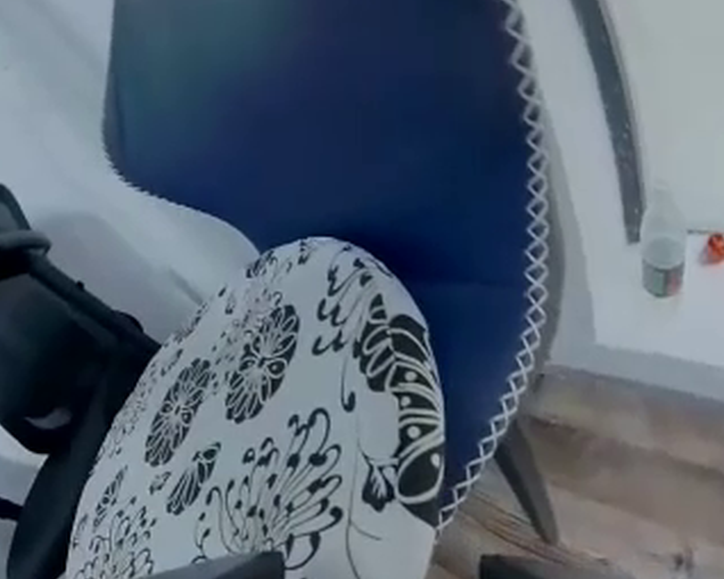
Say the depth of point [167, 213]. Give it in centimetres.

67.5

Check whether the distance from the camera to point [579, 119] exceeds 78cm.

No

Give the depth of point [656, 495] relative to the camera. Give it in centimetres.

61.0

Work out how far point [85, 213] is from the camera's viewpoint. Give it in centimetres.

94.5

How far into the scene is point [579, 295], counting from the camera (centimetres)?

55.8

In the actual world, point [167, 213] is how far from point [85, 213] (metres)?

0.542

